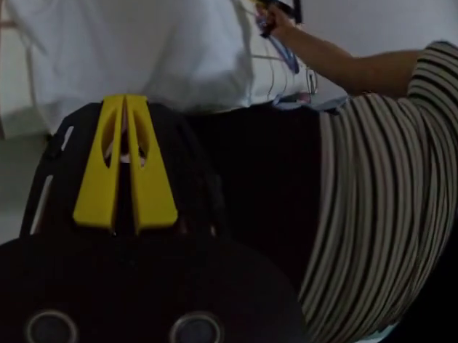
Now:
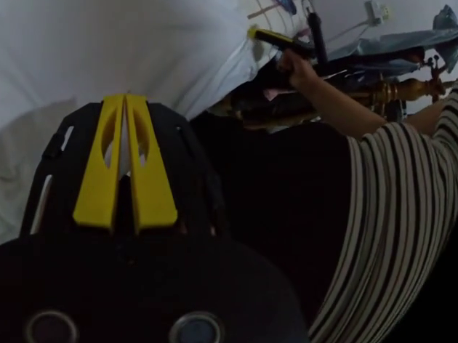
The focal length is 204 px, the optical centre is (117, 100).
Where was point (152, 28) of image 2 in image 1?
[186, 29]
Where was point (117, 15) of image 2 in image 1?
[165, 10]
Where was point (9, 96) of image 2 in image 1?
[84, 23]
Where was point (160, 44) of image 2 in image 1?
[189, 41]
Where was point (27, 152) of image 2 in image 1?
[82, 65]
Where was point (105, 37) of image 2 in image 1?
[155, 19]
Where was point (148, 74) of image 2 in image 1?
[178, 56]
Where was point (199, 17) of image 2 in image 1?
[219, 38]
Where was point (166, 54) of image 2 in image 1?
[192, 49]
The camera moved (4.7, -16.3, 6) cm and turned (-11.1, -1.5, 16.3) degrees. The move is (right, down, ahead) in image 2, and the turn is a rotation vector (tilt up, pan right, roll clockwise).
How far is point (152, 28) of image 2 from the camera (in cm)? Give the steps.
In image 1: (186, 29)
Lens distortion: too large to triangulate
Depth by eye: about 33.9 cm
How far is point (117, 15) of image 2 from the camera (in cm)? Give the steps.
In image 1: (165, 10)
Lens distortion: too large to triangulate
Depth by eye: about 31.3 cm
